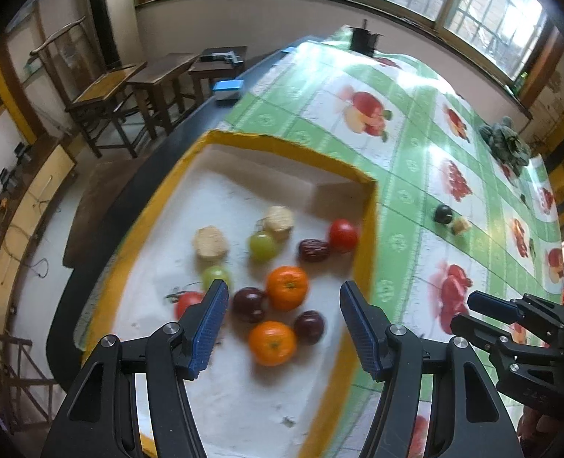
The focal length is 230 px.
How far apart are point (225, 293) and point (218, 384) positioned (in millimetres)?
105

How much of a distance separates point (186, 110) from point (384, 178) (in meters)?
1.53

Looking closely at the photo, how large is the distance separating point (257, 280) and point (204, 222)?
0.07 metres

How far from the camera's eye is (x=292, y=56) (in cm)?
29.3

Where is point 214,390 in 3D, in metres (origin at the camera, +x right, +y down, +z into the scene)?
(-0.057, 0.134, 0.149)

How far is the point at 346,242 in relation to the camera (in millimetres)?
198

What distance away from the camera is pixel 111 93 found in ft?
2.47

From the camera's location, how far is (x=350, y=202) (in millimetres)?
240

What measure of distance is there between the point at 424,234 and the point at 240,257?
21.6 centimetres

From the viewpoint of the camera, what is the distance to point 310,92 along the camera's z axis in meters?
0.28

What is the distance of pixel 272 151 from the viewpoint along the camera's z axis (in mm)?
223

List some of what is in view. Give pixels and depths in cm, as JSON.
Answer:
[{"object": "yellow-rimmed tray", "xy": [367, 226], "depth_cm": 19.7}]

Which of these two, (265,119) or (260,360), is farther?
(265,119)

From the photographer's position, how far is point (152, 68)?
34.39 inches

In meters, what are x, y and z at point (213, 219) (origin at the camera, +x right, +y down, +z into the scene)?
(-0.066, -0.009, 0.211)

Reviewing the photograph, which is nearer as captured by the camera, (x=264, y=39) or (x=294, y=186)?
(x=294, y=186)

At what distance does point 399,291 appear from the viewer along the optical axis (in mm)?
207

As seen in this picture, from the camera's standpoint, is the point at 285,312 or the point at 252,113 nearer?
the point at 285,312
